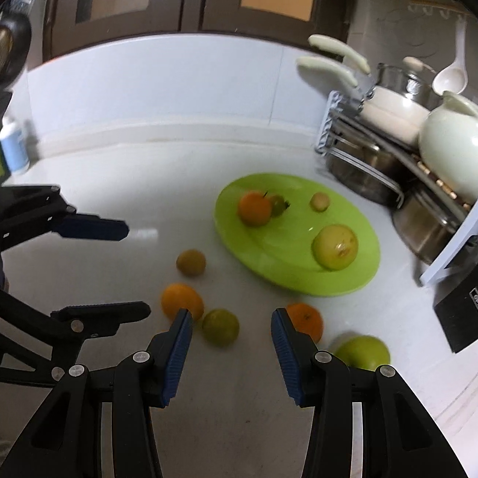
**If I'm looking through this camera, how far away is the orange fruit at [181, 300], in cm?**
~16.9 centimeters

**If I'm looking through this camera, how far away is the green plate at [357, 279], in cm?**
~21.4 centimeters

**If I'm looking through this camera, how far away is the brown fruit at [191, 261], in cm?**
~20.5 centimeters

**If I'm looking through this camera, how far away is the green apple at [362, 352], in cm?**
~13.5 centimeters

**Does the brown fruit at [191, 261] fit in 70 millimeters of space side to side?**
yep

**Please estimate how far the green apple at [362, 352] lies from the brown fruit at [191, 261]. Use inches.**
~6.4 inches

